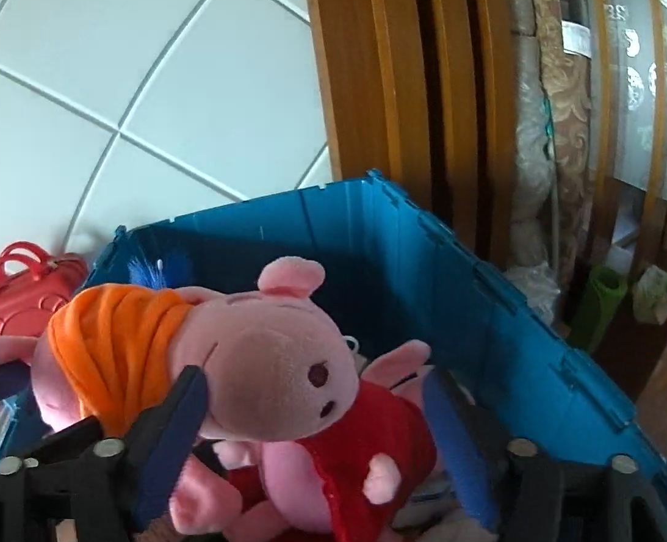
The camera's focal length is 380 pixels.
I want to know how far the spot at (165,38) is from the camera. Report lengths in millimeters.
589
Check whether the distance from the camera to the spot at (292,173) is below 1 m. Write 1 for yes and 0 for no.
1
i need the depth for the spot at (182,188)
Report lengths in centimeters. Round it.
74
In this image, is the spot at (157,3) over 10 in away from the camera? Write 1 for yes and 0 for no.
1
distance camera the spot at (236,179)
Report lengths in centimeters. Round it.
78
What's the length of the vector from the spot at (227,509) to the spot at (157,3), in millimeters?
816
